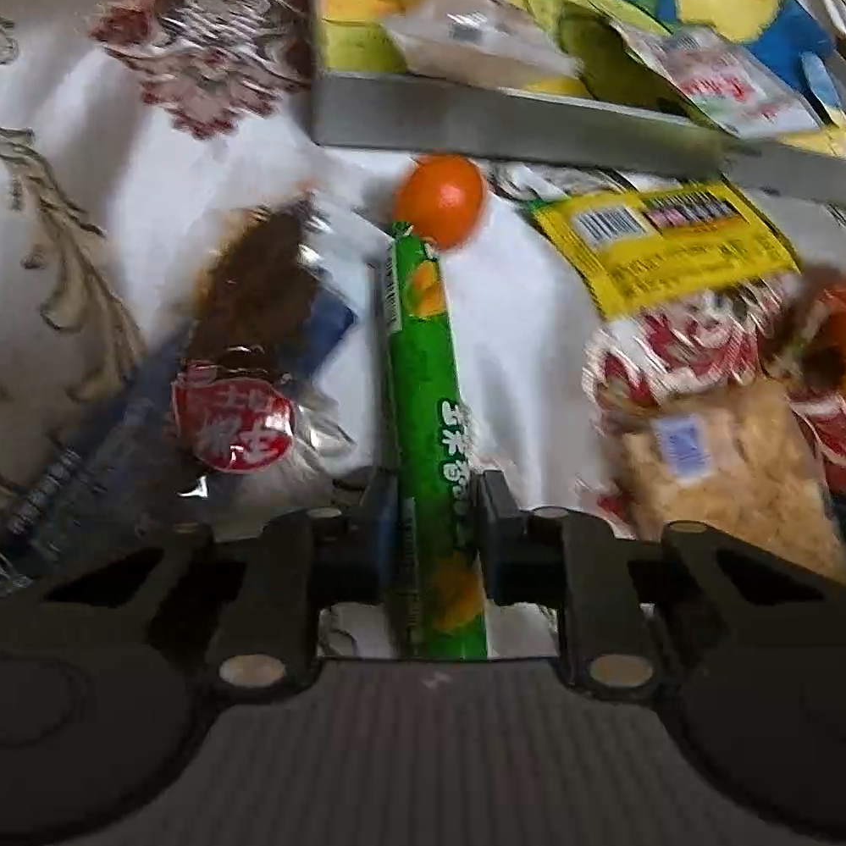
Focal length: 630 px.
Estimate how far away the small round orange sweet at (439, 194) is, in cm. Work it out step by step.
True span: about 2.6 cm
Edge pixels: (408, 175), (478, 219)
Apparent span = sqrt((478 - 408)^2 + (219 - 175)^2) = 83 px
Depth = focal length * true span / apparent span = 630 * 2.6 / 83 = 19.7 cm
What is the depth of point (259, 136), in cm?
21.9
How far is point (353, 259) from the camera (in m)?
0.180
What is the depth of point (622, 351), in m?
0.201
